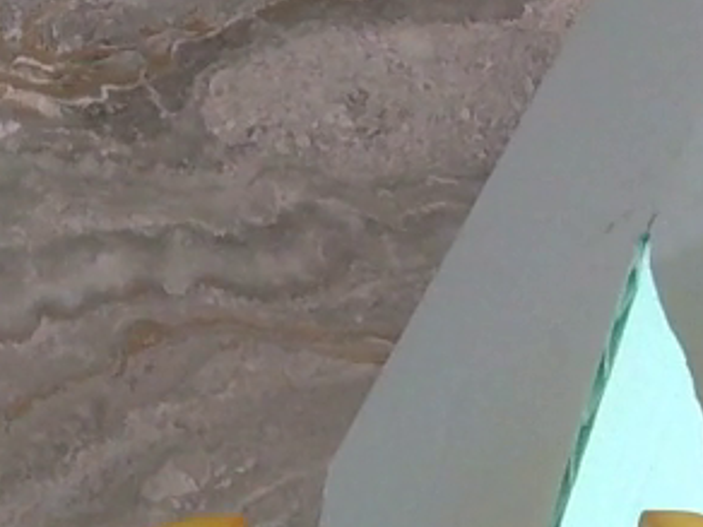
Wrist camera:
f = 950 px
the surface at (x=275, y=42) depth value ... 26.1 cm
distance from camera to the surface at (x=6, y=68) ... 24.6 cm
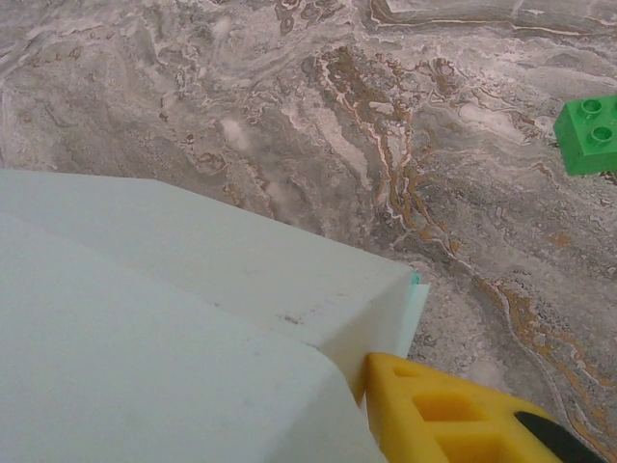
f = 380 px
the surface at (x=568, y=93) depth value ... 20.8 cm
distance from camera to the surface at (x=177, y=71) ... 29.1 cm
